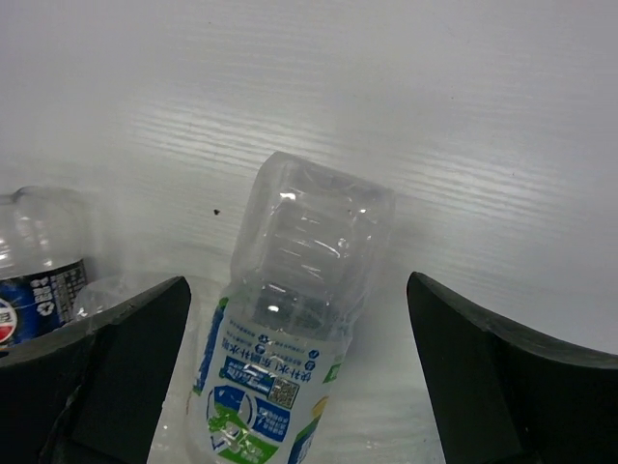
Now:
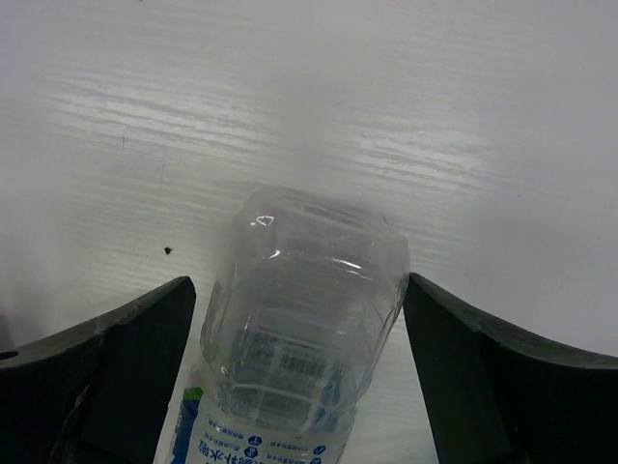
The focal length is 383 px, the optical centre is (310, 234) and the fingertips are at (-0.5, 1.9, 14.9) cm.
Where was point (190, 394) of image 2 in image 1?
[220, 305]
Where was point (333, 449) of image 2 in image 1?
[326, 357]
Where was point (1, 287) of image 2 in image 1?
[96, 235]
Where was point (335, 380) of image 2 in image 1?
[330, 299]
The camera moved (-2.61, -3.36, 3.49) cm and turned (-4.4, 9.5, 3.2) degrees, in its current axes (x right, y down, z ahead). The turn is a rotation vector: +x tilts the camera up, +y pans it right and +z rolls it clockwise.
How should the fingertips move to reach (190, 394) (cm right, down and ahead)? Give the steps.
In image 1: (220, 305)
Lens distortion: small
With the camera's turn undone = (220, 305) rotated by (4.4, -9.5, -3.2) degrees = (155, 285)
Shift in y = 285 − 394 = -109 px
Pixels from centre = 285 − 234 = 51 px
Depth = (focal length × move down − pixels from centre × move ahead) / shift = (383 × (-3.36) − 51 × 3.49) / (-109) = (-1286.88 − 177.99) / (-109) = -1464.87 / (-109) = 13.4 cm
Right of the camera = (x − centre x) × depth / focal length = (190 − 310) × 13.4 / 383 = -4.2 cm
Down from the camera = (y − centre y) × depth / focal length = (394 − 234) × 13.4 / 383 = 5.6 cm
Offset = (right, down, depth) − fingertips = (-4.2, 5.6, 13.4) − (-0.5, 1.9, 14.9) = (-3.7, 3.7, -1.5) cm
Between the fingers? maybe
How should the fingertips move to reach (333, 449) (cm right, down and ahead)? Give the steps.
In image 1: (326, 357)
Lens distortion: small
With the camera's turn undone = (326, 357) rotated by (4.4, -9.5, -3.2) degrees = (269, 326)
Shift in y = 326 − 449 = -123 px
Pixels from centre = 326 − 234 = 92 px
Depth = (focal length × move down − pixels from centre × move ahead) / shift = (383 × (-3.36) − 92 × 3.49) / (-123) = (-1286.88 − 321.08) / (-123) = -1607.96 / (-123) = 13.1 cm
Right of the camera = (x − centre x) × depth / focal length = (333 − 310) × 13.1 / 383 = 0.8 cm
Down from the camera = (y − centre y) × depth / focal length = (449 − 234) × 13.1 / 383 = 7.4 cm
Offset = (right, down, depth) − fingertips = (0.8, 7.4, 13.1) − (-0.5, 1.9, 14.9) = (1.3, 5.5, -1.8) cm
Between the fingers? no
